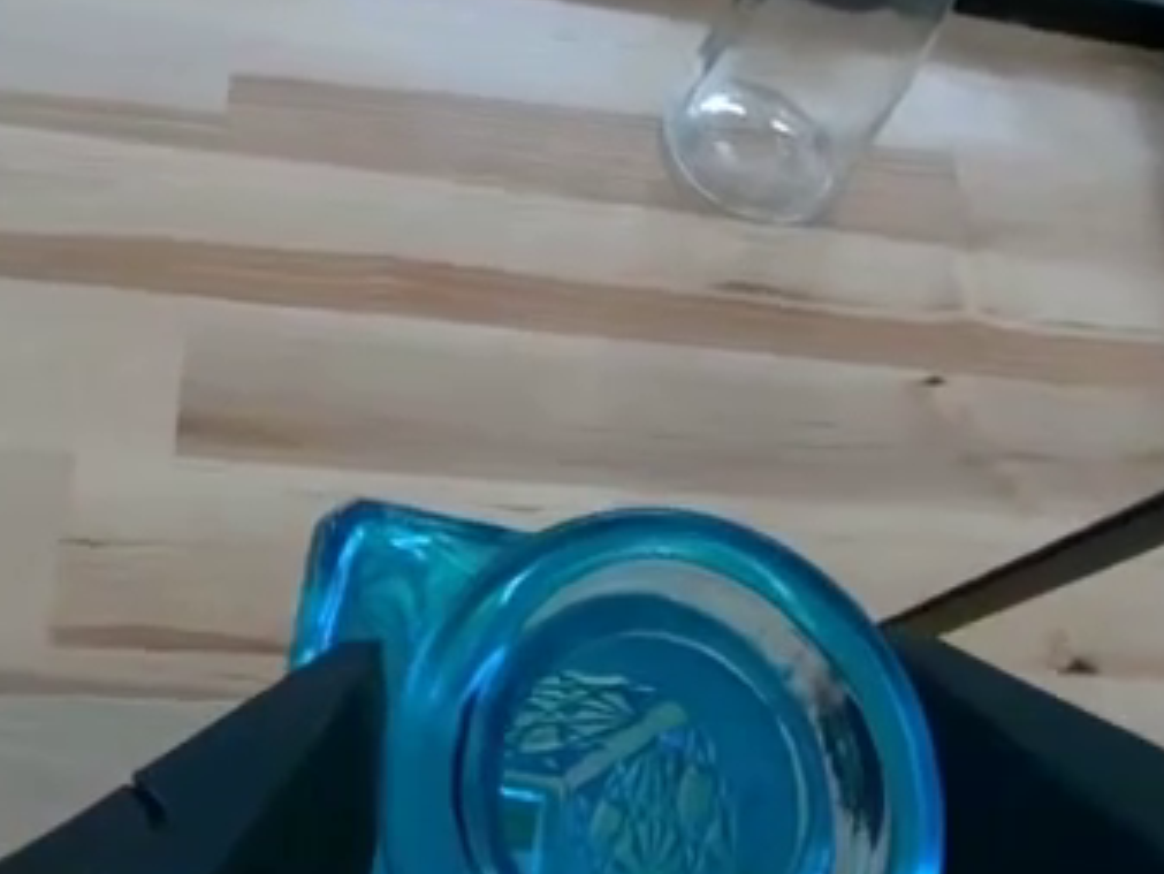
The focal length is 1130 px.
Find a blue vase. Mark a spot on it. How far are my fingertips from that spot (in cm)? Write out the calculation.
Where the fingertips would meet: pixel (635, 685), depth ≈ 10.9 cm
Blue vase: pixel (661, 868), depth ≈ 9.3 cm
Forward = object depth − fingertip depth = 9.3 − 10.9 = -1.6 cm
Right of the fingertips ≈ 0.1 cm
Down from the fingertips ≈ 1.3 cm
Straight-line distance = √(forward² + right² + down²) = √((-1.6)² + 0.1² + 1.3²) = 2.1 cm
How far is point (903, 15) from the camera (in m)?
0.276
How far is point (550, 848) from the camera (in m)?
0.093
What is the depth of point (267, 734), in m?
0.082
